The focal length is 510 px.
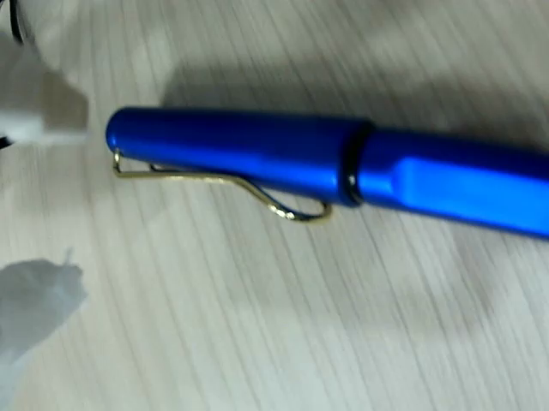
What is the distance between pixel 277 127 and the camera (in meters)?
0.070

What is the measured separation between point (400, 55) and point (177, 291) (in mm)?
65

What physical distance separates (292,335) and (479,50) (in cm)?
5.4

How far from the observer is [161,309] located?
10.9cm

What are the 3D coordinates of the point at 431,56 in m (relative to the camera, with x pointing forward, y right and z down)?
(0.069, 0.019, -0.024)

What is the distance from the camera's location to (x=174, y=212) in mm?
105

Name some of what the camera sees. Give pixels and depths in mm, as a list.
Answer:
- blue pen [327,167]: 63 mm

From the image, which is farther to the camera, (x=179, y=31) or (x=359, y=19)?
(x=179, y=31)

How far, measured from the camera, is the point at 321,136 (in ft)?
0.211

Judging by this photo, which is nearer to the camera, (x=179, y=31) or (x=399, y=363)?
(x=399, y=363)

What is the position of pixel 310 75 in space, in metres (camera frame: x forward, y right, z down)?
(0.083, 0.002, -0.024)

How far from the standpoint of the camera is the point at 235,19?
0.311 feet

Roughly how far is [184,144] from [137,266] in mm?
46

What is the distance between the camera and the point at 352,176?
6.3 cm

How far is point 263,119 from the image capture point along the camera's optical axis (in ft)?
0.237

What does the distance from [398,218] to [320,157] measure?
1.6cm

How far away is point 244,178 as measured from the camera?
7.6 centimetres

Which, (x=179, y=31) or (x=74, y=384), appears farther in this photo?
(x=74, y=384)
